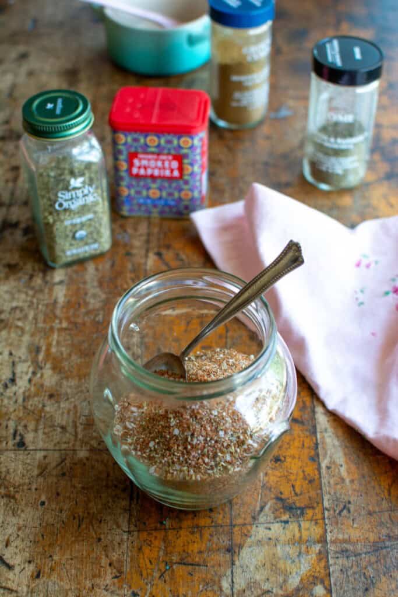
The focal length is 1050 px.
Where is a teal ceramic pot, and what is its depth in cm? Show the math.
Location: (157, 44)
Opposite edges: (107, 41), (208, 47)
Apparent size = √((208 − 107)² + (47 − 41)²) = 101 px
True size ≈ 8.1 cm
Distance from the camera = focal length × true size / apparent size = 1050 × 8.1 / 101 = 84.2 cm
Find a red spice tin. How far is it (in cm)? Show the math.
Location: (160, 150)
Opposite edges: (159, 87), (160, 215)
Apparent size = √((160 − 159)² + (215 − 87)²) = 128 px
True size ≈ 8.4 cm
Distance from the camera = focal length × true size / apparent size = 1050 × 8.4 / 128 = 68.9 cm
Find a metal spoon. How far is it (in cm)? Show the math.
Location: (232, 307)
Opposite edges: (153, 372), (300, 249)
Apparent size = √((300 − 153)² + (372 − 249)²) = 192 px
True size ≈ 9.6 cm
Distance from the camera = focal length × true size / apparent size = 1050 × 9.6 / 192 = 52.5 cm
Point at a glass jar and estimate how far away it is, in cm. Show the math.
Location: (192, 415)
Opposite edges: (181, 270), (201, 508)
Apparent size = √((201 − 181)² + (508 − 270)²) = 239 px
True size ≈ 11.8 cm
Distance from the camera = focal length × true size / apparent size = 1050 × 11.8 / 239 = 51.8 cm
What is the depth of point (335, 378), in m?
0.602
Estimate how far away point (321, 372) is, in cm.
60.4
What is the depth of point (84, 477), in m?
0.560
